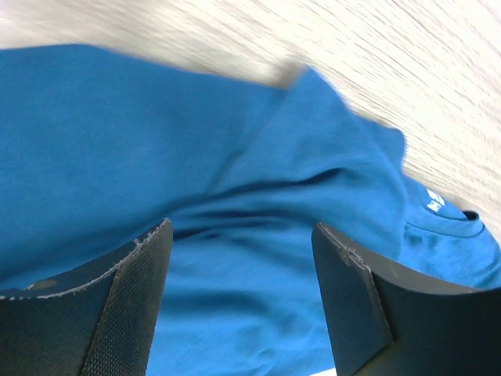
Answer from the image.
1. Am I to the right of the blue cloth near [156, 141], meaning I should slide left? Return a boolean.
true
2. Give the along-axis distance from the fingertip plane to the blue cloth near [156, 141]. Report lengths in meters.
Looks like 0.051 m.
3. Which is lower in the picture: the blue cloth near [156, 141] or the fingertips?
The fingertips are lower in the picture.
